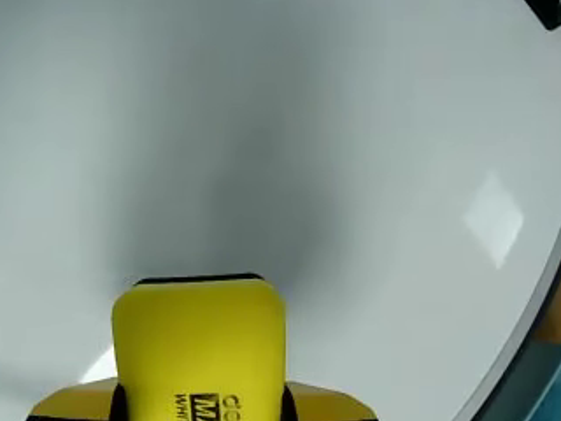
depth reading for the spot at pixel (481, 293): 20.2 centimeters
the spot at pixel (461, 185) vs the spot at pixel (58, 379) closest: the spot at pixel (58, 379)
viewer distance to the spot at pixel (246, 383): 8.9 centimeters
depth of the spot at pixel (402, 67): 19.5 centimeters
